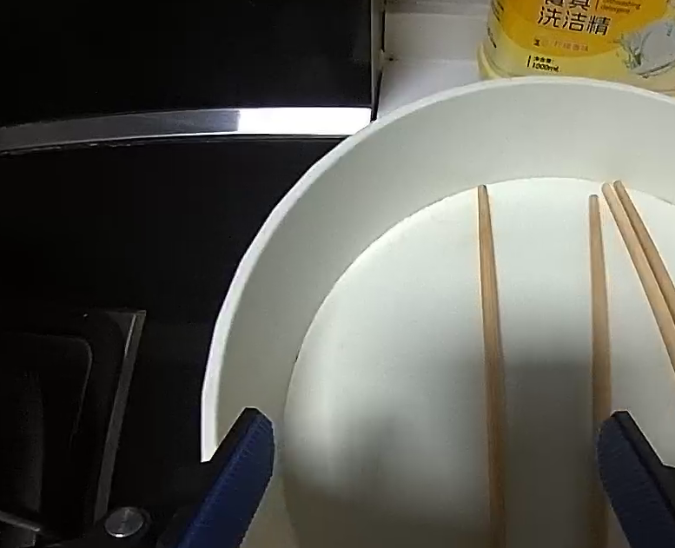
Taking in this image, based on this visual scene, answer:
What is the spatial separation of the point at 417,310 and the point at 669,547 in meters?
0.157

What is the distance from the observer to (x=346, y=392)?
0.665 ft

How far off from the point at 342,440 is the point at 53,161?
286mm

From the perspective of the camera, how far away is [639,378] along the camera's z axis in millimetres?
193

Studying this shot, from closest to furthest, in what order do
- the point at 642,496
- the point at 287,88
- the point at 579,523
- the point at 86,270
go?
the point at 642,496, the point at 579,523, the point at 86,270, the point at 287,88

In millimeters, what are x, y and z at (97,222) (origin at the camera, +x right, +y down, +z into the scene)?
(-146, -30, 298)

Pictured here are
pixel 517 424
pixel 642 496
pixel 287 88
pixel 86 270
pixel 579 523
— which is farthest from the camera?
pixel 287 88

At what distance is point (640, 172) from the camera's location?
235 millimetres

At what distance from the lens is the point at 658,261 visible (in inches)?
8.65

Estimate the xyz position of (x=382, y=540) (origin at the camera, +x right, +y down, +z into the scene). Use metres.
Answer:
(0.013, 0.094, 0.171)

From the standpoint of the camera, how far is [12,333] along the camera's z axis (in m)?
0.256

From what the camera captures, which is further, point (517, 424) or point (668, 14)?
point (668, 14)

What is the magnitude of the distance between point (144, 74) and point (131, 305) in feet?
0.479

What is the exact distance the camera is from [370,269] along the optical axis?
0.232 m

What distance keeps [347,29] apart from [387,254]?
131 mm

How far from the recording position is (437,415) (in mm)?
195

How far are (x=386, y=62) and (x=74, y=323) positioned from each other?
0.262m

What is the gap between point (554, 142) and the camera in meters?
0.234

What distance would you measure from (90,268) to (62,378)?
2.66 inches

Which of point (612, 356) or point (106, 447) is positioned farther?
point (106, 447)

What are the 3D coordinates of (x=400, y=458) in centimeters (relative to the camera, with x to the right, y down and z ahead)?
(2.2, 6.8, 18.7)

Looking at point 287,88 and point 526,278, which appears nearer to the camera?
point 526,278

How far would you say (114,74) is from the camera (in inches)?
12.07
